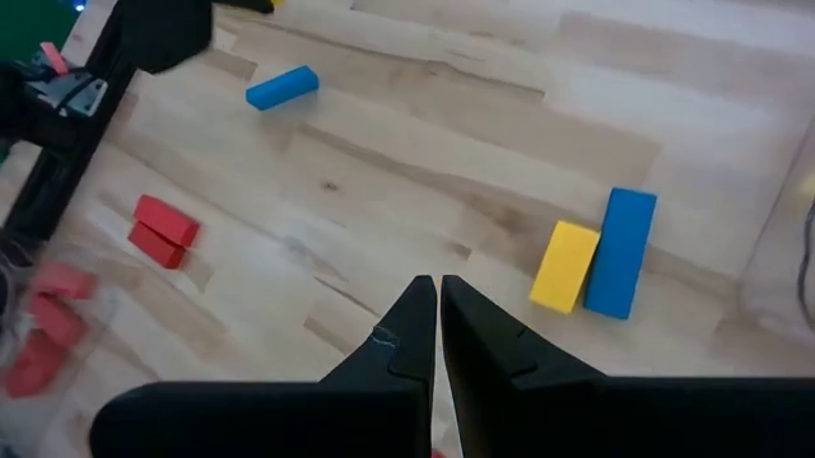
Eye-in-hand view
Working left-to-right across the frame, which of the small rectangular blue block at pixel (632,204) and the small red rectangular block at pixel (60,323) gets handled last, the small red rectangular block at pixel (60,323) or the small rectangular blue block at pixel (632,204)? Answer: the small rectangular blue block
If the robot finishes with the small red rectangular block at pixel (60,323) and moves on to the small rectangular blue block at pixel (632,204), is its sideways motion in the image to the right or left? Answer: right
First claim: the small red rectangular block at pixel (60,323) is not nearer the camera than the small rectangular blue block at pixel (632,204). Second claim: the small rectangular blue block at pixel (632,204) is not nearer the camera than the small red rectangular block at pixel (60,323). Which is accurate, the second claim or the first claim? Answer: the first claim
